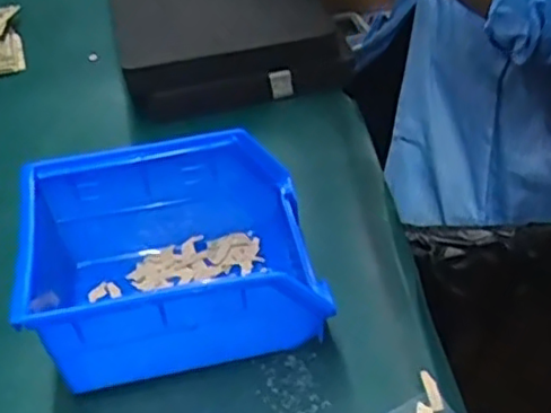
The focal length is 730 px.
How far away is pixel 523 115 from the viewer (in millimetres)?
636

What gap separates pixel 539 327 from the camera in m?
0.645

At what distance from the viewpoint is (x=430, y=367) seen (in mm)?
357

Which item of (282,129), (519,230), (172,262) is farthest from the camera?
(519,230)

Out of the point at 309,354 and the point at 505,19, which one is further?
the point at 505,19

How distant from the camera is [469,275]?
2.111 ft

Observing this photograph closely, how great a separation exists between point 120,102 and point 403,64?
0.296m

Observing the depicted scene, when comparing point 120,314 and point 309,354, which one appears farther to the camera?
point 309,354

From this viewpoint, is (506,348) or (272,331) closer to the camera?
(272,331)

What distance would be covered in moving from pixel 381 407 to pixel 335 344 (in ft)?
0.134

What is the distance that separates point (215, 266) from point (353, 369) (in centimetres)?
9.9

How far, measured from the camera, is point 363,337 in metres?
0.377

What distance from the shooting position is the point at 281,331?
0.349 metres

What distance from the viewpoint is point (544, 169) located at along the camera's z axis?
0.643 m

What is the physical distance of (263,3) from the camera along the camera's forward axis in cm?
54.0

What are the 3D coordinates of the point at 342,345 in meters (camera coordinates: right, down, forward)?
(0.034, 0.072, 0.374)

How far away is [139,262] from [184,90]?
0.141 meters

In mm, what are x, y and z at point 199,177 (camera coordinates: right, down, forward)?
(-41, -16, 399)

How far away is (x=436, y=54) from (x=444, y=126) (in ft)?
0.224

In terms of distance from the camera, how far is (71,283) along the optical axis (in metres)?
0.402

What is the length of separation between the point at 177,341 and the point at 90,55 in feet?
1.031

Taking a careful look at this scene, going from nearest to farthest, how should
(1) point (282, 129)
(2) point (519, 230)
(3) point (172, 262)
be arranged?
(3) point (172, 262) < (1) point (282, 129) < (2) point (519, 230)

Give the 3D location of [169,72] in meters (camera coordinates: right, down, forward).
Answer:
(-0.072, -0.091, 0.500)
